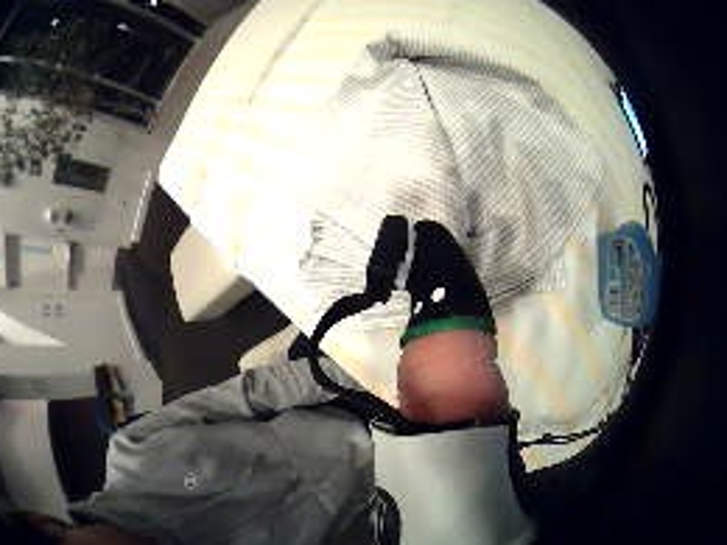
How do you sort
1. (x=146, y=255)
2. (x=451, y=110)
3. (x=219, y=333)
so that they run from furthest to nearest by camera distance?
(x=146, y=255) > (x=219, y=333) > (x=451, y=110)

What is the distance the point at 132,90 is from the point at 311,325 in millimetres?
3420

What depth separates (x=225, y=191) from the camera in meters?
0.35

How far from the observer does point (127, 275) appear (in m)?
1.71

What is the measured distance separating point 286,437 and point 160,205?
8.183ft

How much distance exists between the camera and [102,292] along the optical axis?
5.204 feet

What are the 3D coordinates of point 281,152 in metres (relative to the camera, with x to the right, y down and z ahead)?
(-0.122, -0.195, 0.297)

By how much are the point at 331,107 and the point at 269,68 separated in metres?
0.27

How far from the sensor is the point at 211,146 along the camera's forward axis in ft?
1.22

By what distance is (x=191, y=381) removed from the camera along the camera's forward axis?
1234mm

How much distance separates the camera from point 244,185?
0.33m

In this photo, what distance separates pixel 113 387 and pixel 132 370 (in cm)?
34.1

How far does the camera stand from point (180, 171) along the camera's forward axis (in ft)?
1.39

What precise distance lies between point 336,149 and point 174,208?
2.05 meters

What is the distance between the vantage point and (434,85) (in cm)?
19.8

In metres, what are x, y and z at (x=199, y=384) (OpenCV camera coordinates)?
(-1.137, 0.895, 1.202)

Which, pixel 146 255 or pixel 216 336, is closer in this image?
pixel 216 336

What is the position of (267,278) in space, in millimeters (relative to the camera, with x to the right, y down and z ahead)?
(-145, 10, 308)

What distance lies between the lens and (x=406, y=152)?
0.21 meters

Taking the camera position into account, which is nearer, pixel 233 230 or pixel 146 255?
pixel 233 230

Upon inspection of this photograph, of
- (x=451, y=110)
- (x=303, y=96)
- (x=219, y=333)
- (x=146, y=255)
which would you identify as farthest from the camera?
(x=146, y=255)

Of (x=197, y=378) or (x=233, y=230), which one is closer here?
(x=233, y=230)

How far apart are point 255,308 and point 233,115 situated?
0.95 meters
